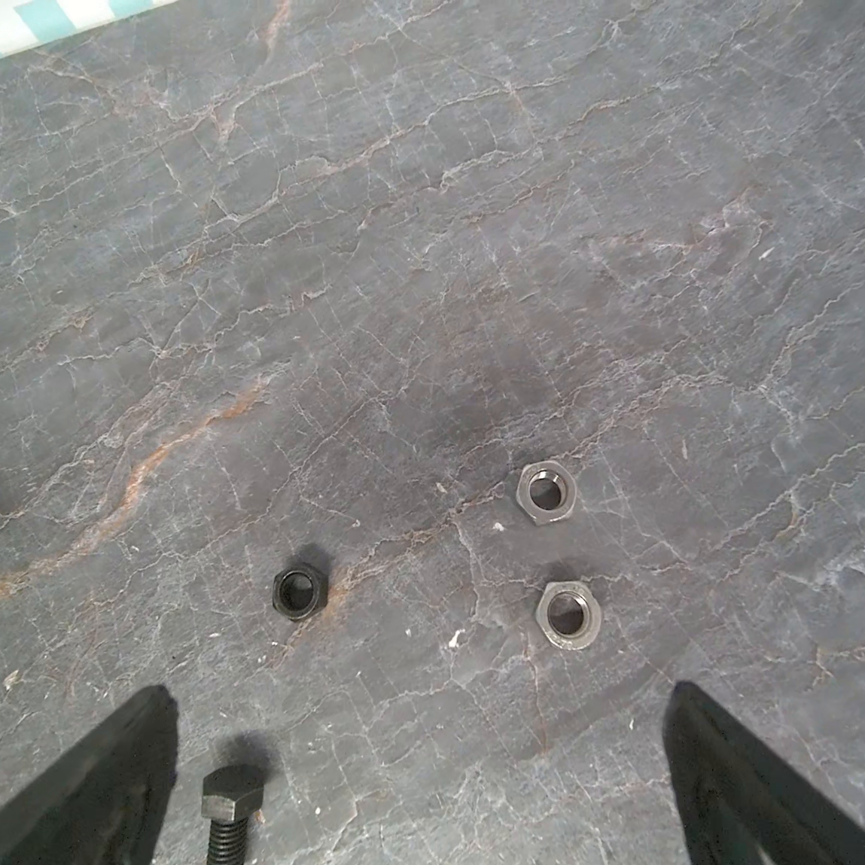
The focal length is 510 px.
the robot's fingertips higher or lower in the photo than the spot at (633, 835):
higher
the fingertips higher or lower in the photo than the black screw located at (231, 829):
higher
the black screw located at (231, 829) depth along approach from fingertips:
5 centimeters
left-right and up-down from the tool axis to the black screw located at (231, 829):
7 centimeters to the left / 12 centimeters down
